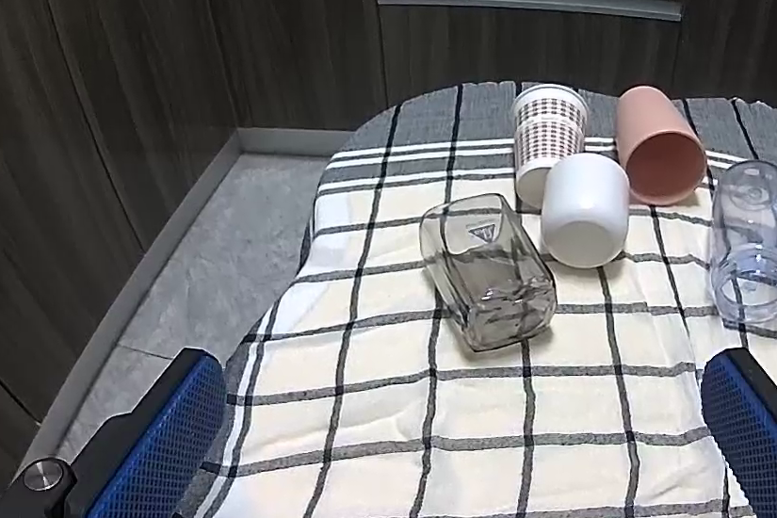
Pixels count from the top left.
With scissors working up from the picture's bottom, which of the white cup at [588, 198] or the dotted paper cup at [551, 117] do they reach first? The white cup
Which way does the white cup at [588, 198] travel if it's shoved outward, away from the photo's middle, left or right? Right
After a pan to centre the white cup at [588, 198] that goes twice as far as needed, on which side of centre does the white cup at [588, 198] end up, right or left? Left
